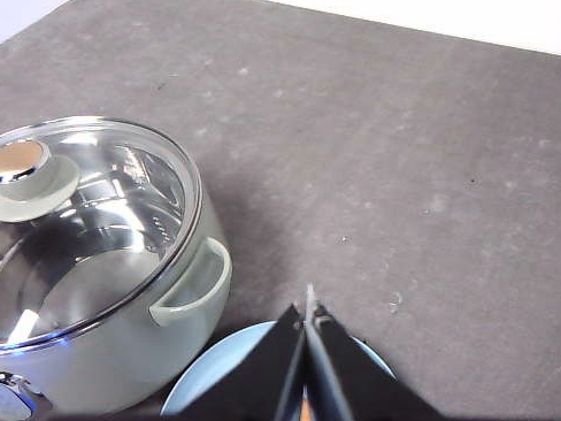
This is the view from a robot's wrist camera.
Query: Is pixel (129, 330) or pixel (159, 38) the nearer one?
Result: pixel (129, 330)
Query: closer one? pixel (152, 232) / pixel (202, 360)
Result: pixel (202, 360)
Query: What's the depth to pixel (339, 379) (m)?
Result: 0.089 meters
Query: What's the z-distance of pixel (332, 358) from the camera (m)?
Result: 0.097 meters
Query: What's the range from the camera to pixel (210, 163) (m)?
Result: 0.635 meters
